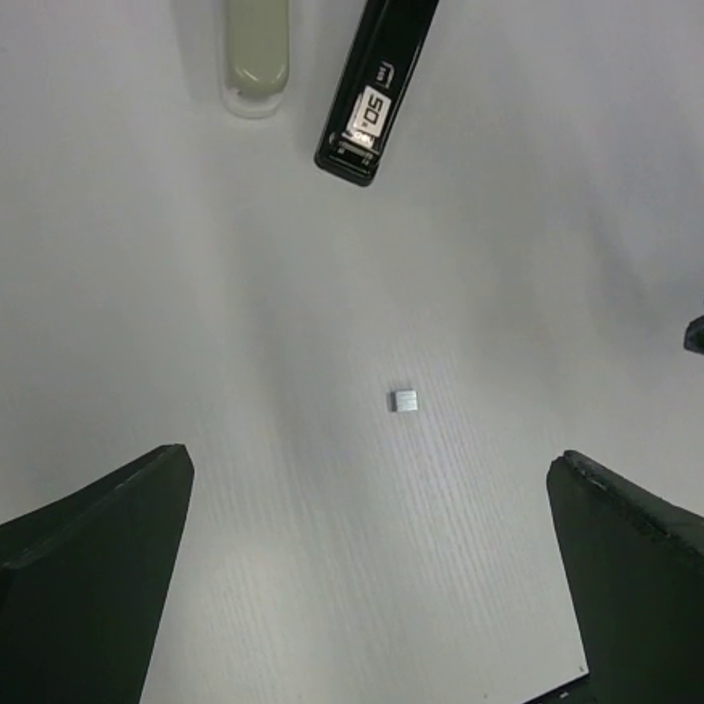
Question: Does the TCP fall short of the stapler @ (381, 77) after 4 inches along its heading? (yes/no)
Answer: Yes

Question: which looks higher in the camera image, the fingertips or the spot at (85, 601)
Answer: The fingertips

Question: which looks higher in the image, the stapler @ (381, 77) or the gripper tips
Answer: The stapler @ (381, 77)

